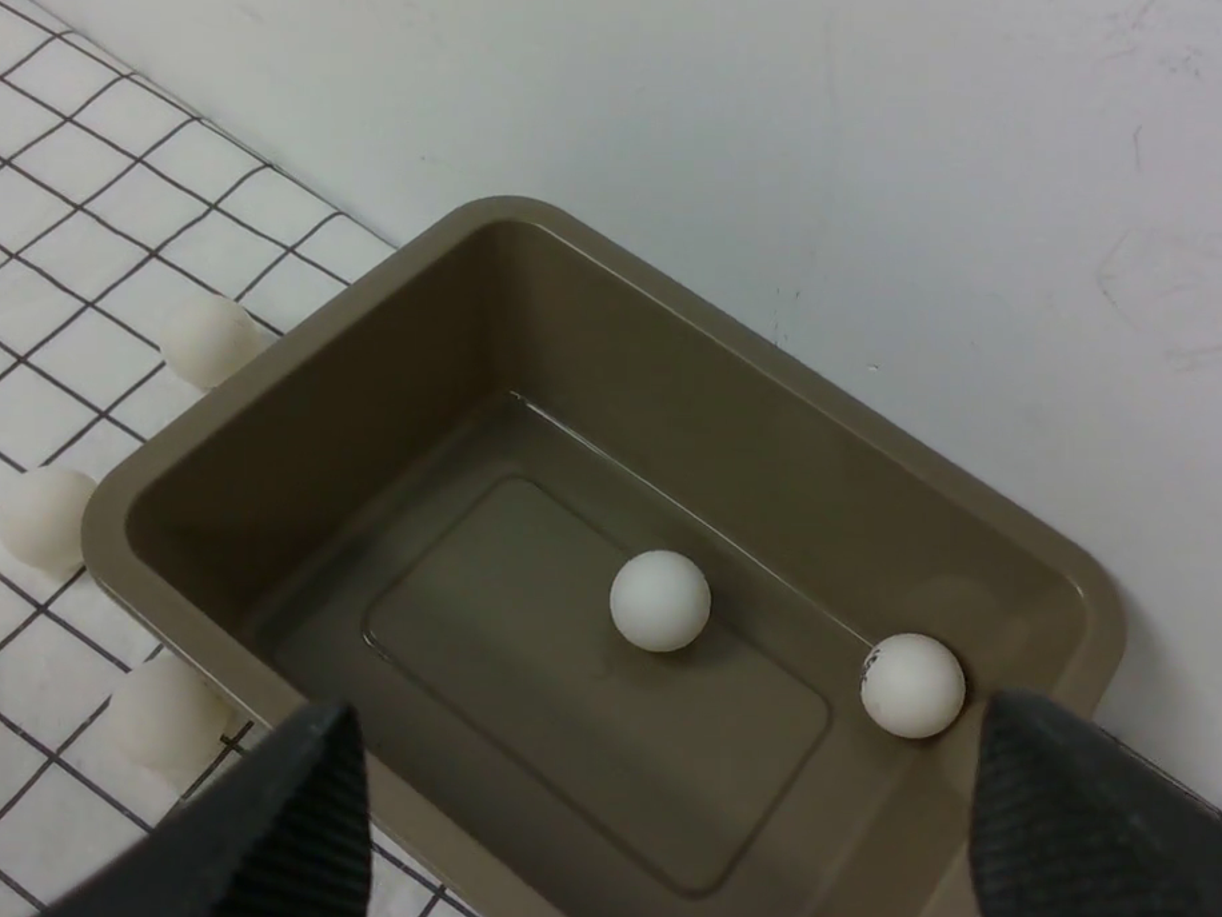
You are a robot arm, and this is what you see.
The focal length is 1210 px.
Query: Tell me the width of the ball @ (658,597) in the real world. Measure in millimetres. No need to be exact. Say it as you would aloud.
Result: forty millimetres
